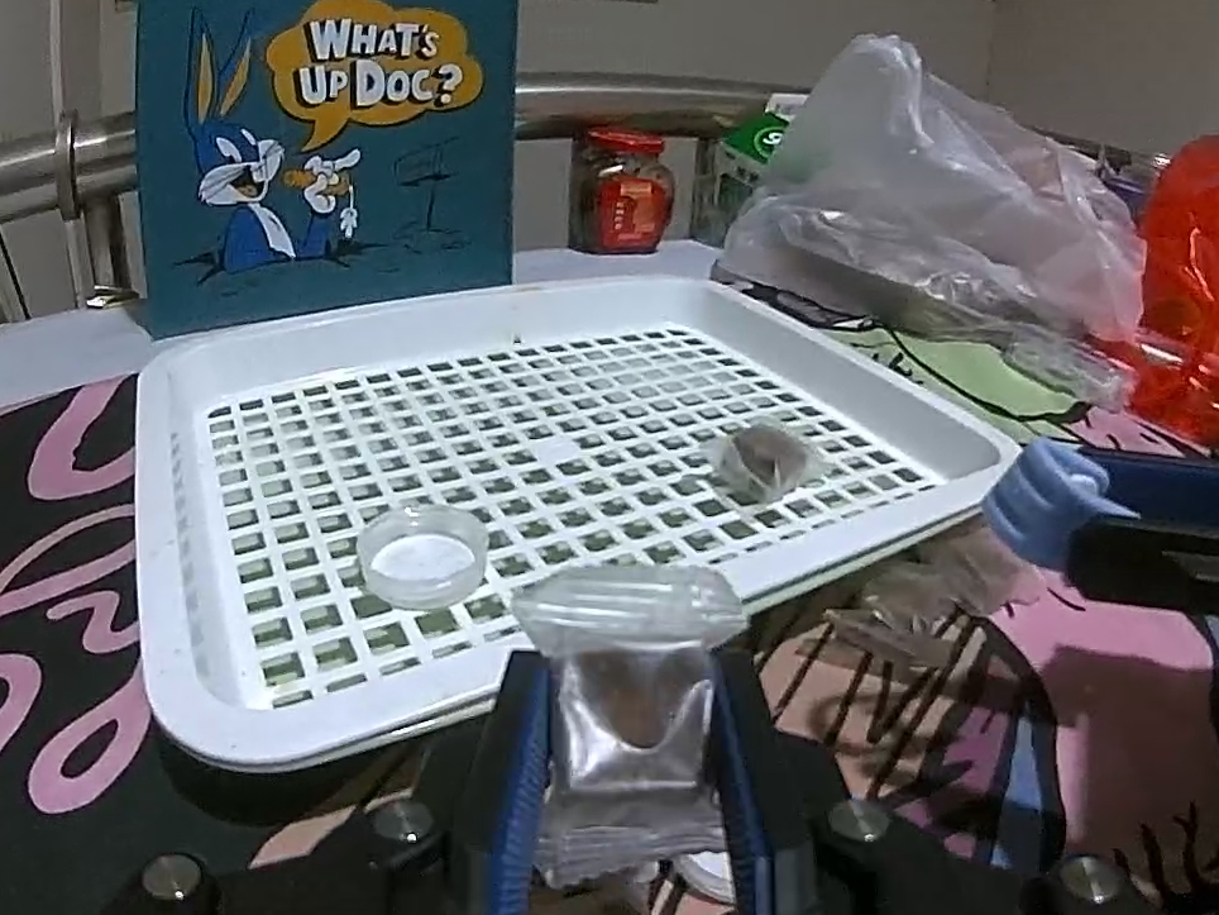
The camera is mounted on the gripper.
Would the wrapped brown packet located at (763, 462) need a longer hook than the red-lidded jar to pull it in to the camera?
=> No.
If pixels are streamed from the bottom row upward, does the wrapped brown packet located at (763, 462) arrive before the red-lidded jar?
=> Yes.
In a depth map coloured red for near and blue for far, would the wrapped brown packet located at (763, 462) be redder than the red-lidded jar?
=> Yes.
